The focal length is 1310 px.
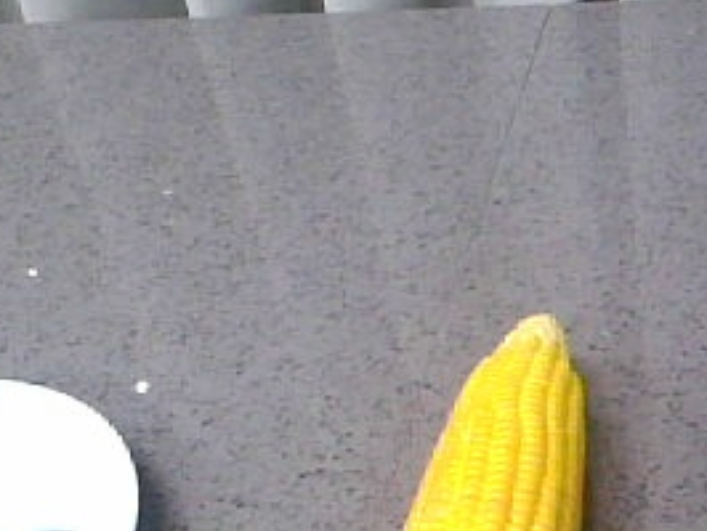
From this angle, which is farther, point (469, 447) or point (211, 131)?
point (211, 131)

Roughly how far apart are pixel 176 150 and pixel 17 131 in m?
0.101

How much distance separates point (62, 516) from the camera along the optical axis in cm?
44.2

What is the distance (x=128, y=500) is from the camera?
1.394 feet

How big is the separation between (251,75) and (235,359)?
256 millimetres

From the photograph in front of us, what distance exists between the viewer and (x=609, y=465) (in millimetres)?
424

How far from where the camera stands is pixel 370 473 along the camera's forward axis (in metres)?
0.444

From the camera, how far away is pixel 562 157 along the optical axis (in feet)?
1.949

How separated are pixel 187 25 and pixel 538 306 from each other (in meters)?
0.375

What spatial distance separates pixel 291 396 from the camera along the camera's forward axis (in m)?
0.486

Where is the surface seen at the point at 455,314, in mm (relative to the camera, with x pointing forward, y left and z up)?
(509, -40, -19)

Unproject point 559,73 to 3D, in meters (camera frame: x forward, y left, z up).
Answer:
(0.665, -0.106, 0.099)

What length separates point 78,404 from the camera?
469 mm

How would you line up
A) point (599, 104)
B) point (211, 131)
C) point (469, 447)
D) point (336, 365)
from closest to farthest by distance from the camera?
1. point (469, 447)
2. point (336, 365)
3. point (599, 104)
4. point (211, 131)

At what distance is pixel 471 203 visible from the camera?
22.64 inches

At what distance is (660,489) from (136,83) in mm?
430

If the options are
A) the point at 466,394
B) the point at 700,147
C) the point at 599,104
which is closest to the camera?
the point at 466,394

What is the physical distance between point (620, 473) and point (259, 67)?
382 mm

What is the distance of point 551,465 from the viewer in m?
0.374

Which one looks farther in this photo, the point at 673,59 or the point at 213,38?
the point at 213,38

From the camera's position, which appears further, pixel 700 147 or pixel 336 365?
pixel 700 147

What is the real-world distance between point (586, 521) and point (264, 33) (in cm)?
44.1

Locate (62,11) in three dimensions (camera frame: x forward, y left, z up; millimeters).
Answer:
(841, 178, 157)
